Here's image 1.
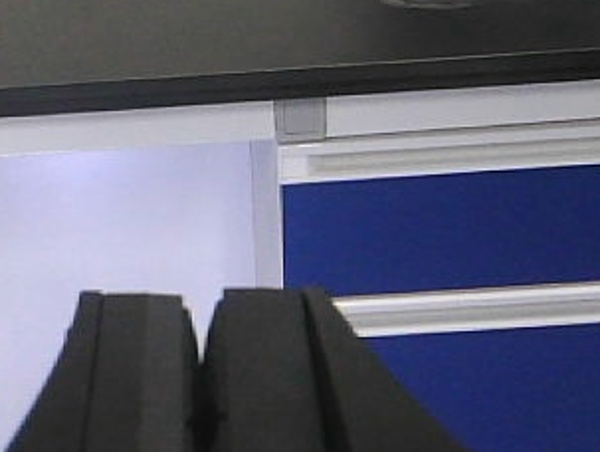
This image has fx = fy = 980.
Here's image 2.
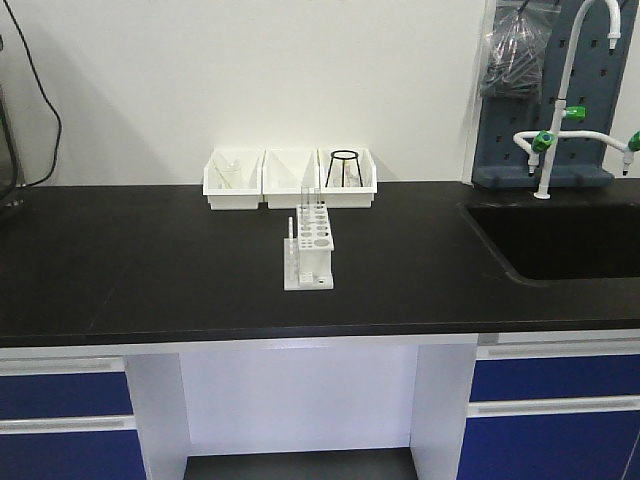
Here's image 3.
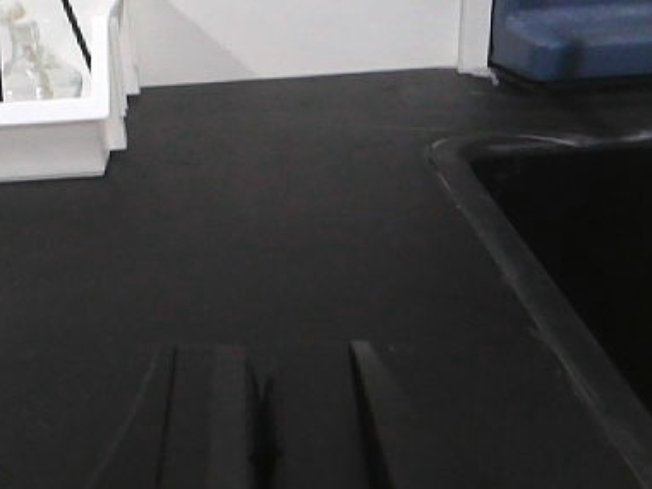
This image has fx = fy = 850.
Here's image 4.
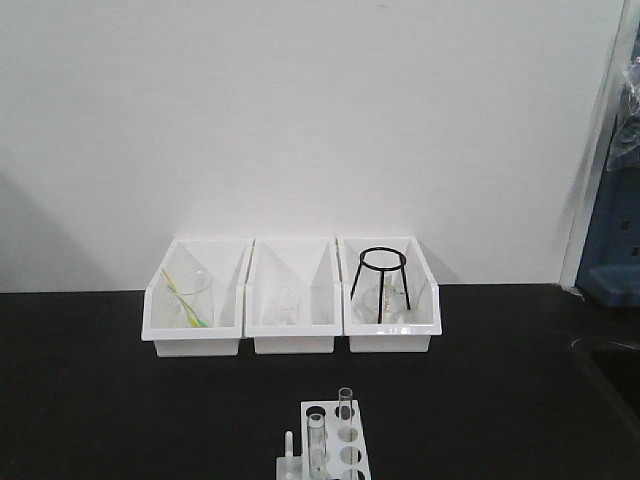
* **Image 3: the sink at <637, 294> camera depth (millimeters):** 721
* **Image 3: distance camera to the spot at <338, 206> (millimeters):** 568
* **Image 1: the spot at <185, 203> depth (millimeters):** 1176
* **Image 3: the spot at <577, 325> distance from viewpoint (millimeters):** 443
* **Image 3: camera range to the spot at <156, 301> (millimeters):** 469
